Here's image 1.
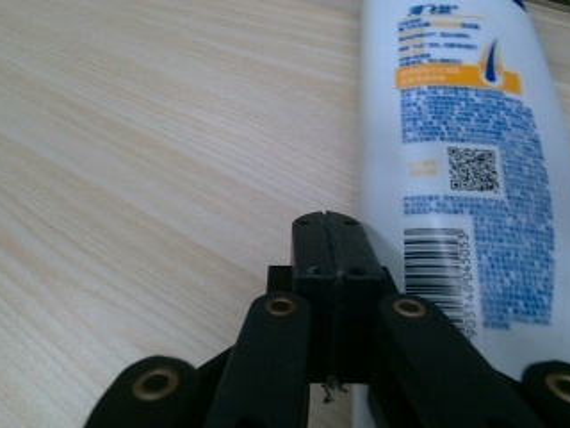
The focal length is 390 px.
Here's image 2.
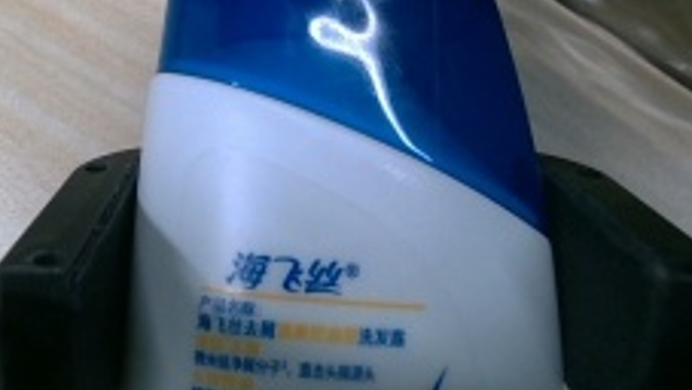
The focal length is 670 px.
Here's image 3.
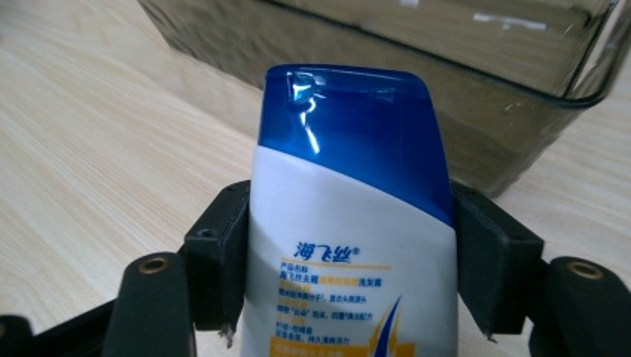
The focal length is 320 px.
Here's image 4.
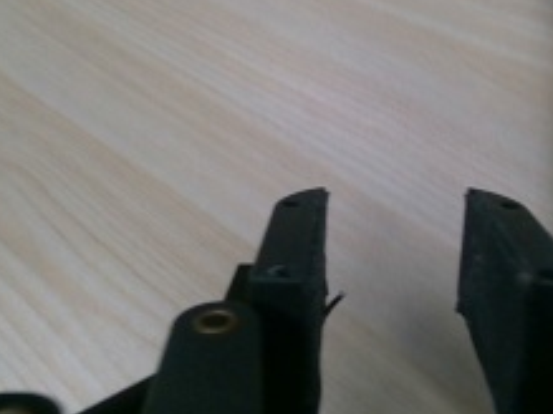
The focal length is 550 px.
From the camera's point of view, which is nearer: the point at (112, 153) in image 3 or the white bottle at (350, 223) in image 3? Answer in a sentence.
Comparing the point at (112, 153) in image 3 and the white bottle at (350, 223) in image 3, the smaller distance from the camera belongs to the white bottle at (350, 223) in image 3.

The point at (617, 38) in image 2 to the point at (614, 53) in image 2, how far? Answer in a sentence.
A straight line from the point at (617, 38) in image 2 to the point at (614, 53) in image 2 would be 0.1in long.

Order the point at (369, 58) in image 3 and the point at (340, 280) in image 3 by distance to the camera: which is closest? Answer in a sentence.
Looking at the point at (369, 58) in image 3 and the point at (340, 280) in image 3, the camera sits closer to the point at (340, 280) in image 3.

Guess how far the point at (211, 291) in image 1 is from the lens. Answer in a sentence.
In camera coordinates, the point at (211, 291) in image 1 has a depth of 5.2in.

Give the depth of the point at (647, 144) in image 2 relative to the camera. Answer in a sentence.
The distance from the camera to the point at (647, 144) in image 2 is 4.5in.

